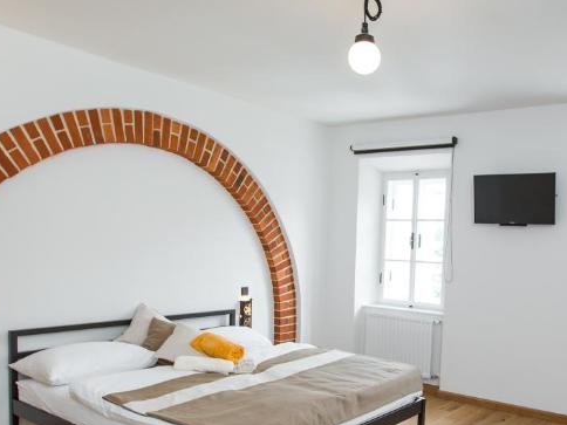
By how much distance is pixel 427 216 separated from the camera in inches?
212

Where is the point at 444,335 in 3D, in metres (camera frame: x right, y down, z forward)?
(1.50, 1.14, 4.79)

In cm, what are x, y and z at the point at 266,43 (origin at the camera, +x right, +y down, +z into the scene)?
(-6, -99, 351)

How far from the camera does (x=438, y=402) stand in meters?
4.67

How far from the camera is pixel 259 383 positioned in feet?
11.0

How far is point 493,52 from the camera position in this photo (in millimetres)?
3238

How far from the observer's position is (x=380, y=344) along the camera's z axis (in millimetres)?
5367

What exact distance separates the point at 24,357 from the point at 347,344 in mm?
2882

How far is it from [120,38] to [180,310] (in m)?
2.10

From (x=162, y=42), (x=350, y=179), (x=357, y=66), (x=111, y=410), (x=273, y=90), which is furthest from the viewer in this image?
(x=350, y=179)

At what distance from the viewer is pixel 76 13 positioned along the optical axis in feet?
11.1

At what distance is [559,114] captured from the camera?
4246 millimetres

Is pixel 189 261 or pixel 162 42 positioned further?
pixel 189 261

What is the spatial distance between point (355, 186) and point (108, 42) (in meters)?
2.61

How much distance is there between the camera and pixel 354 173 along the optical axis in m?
5.58

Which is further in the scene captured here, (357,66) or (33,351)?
(33,351)

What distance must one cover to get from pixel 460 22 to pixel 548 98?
66.9 inches

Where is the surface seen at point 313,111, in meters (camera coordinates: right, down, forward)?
(0.32, -0.90, 5.25)

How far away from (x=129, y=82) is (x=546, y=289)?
11.7 ft

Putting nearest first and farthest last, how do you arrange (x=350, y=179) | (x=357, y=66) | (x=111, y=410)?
(x=357, y=66)
(x=111, y=410)
(x=350, y=179)

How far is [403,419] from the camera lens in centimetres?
352

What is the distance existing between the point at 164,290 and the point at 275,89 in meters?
1.83

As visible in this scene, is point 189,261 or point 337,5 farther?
point 189,261
